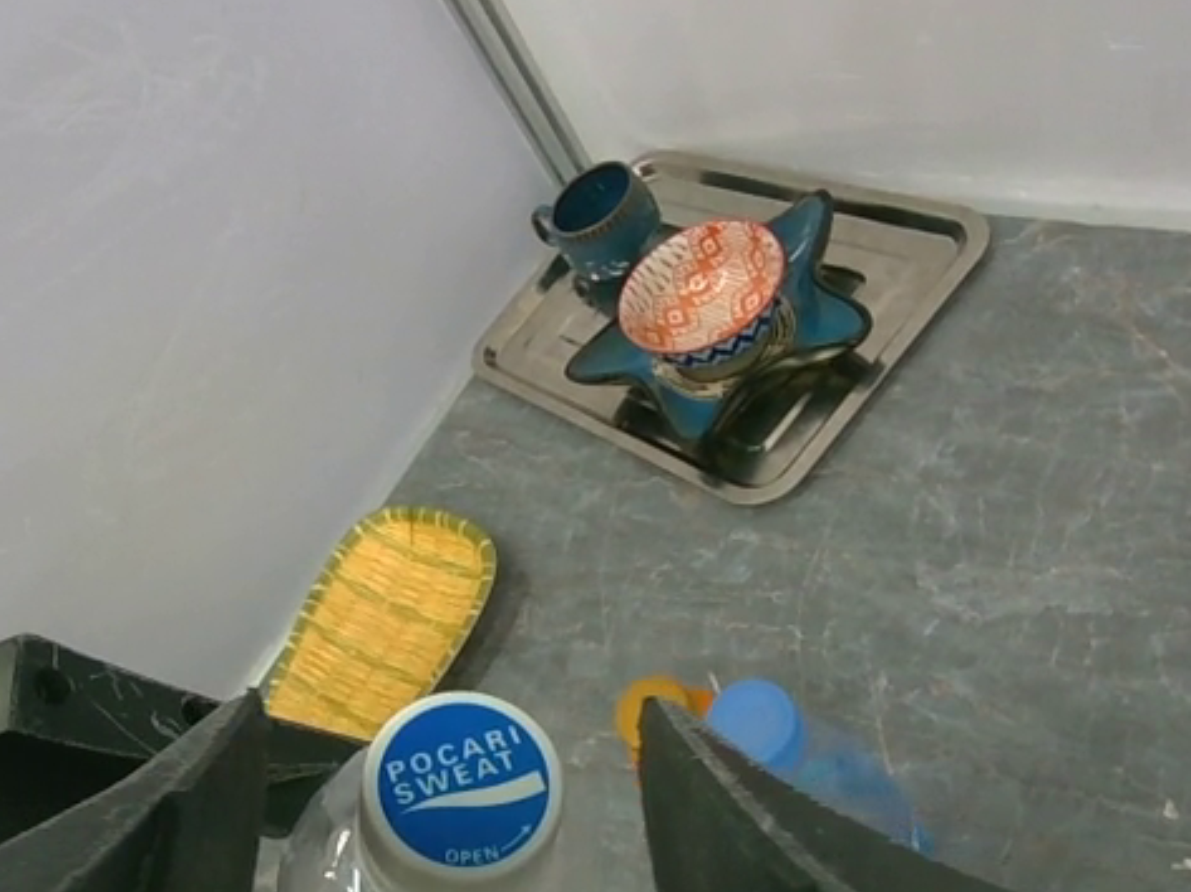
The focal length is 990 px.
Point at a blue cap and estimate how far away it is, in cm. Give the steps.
Position in the image: (754, 711)
Opposite edges: (723, 691), (803, 752)
Size in the image = √((803 - 723)² + (752 - 691)²) = 101 px
True size ≈ 3.4 cm
Distance from the camera = focal length · true size / size in the image = 990 · 3.4 / 101 = 33.3 cm
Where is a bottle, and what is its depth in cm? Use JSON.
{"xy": [439, 870], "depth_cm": 13.6}
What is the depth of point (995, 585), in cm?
54.0
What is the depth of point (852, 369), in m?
0.651
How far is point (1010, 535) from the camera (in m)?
0.548
